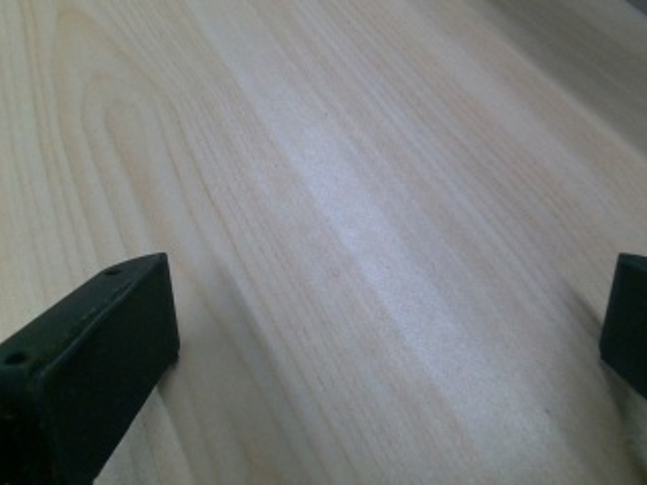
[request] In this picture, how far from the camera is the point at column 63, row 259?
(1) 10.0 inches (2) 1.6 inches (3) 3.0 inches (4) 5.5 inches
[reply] 4
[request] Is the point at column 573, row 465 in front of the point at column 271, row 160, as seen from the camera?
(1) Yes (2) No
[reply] 1
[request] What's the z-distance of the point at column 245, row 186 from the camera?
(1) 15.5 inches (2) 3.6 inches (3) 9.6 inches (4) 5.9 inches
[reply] 4
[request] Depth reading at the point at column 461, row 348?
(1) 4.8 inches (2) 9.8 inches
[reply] 1
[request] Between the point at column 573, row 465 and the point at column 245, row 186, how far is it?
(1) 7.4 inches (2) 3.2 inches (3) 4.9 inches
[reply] 3
